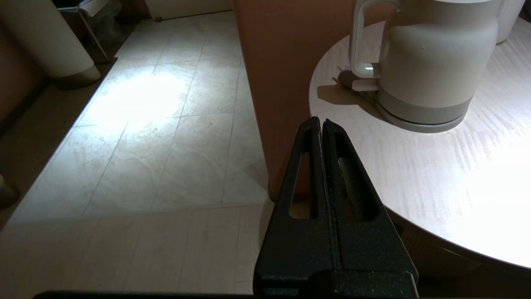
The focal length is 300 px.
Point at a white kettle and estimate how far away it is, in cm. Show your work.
Position in the image: (436, 52)
Edges: (352, 29), (489, 58)
Size in pixels = √((489 − 352)² + (58 − 29)²) = 140 px
Physical size ≈ 17.2 cm
Depth = focal length × physical size / size in pixels = 300 × 17.2 / 140 = 36.9 cm
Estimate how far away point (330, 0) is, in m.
0.679
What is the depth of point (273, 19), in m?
0.703
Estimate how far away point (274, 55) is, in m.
0.770
